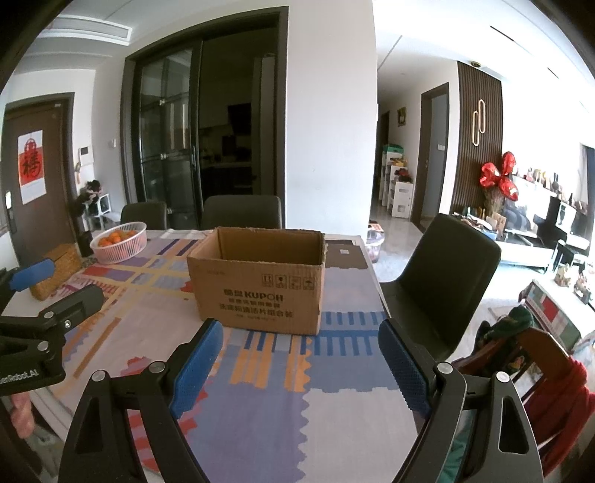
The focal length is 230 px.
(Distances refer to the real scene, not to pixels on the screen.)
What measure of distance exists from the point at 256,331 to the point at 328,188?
126.3 cm

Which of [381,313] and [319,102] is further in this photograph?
[319,102]

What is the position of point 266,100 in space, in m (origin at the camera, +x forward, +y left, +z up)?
(1.380, 0.253, 1.139)

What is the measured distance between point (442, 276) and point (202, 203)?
69.55 inches

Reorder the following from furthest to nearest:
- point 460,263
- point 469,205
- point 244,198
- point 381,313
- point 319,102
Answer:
point 469,205, point 319,102, point 244,198, point 460,263, point 381,313

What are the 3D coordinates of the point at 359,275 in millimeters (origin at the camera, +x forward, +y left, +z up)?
(592, -154, -52)

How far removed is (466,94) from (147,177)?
3308mm

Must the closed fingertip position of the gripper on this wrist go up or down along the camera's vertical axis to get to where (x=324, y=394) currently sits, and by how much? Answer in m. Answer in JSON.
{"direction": "down", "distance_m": 0.169}

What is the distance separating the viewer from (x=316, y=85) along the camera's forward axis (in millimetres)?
1168

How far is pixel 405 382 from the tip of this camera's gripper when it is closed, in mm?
69

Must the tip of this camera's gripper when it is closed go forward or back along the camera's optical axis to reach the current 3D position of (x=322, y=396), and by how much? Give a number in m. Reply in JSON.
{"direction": "forward", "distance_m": 0.161}

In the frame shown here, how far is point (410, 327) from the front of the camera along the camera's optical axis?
706 mm

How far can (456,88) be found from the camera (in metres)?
1.528

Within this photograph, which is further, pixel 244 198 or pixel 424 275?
pixel 244 198

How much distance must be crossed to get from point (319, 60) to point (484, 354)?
5.478ft

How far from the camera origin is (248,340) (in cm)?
38.8

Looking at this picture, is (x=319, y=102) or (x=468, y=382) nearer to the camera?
(x=468, y=382)

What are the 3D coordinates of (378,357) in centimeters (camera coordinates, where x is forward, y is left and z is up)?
(35.4, -13.4, -17.5)

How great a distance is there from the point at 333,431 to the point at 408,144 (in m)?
4.072

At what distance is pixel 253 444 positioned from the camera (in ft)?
0.712

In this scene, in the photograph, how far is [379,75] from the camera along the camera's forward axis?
8.456 ft

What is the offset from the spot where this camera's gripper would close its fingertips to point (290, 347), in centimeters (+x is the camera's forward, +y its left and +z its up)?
(25.1, 2.0, -12.4)

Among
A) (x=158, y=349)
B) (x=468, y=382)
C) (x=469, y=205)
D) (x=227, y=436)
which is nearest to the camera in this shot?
(x=468, y=382)

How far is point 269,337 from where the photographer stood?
400 mm

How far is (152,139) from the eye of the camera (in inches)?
59.55

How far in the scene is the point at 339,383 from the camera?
311 millimetres

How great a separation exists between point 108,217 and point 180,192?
85.1 cm
